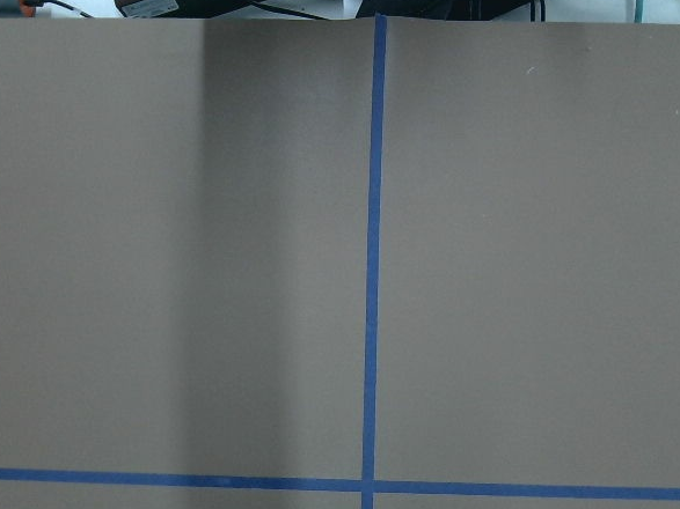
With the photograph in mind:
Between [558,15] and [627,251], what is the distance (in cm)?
27.7

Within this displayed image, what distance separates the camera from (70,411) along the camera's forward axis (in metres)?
0.453

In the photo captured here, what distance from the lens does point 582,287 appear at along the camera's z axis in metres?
0.453

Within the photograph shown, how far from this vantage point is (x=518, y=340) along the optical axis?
17.77 inches

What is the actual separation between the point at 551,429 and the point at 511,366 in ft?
0.203

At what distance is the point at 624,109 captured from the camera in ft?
1.514

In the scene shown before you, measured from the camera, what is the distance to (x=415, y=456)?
0.447 m

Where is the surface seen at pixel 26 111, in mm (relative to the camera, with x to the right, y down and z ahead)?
(-276, -126, 470)

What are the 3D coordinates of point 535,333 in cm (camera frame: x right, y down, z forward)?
(16.5, 6.7, 45.1)

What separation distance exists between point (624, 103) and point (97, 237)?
0.468 meters

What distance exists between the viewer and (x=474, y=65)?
1.527 feet

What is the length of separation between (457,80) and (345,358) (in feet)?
0.845

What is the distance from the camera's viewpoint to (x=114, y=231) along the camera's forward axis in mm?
462

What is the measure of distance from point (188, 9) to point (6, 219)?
0.271m

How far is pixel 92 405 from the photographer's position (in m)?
0.453

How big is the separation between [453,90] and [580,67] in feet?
0.366

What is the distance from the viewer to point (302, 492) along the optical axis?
0.446m

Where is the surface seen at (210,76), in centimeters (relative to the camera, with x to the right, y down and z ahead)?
(-11.3, -15.5, 46.9)
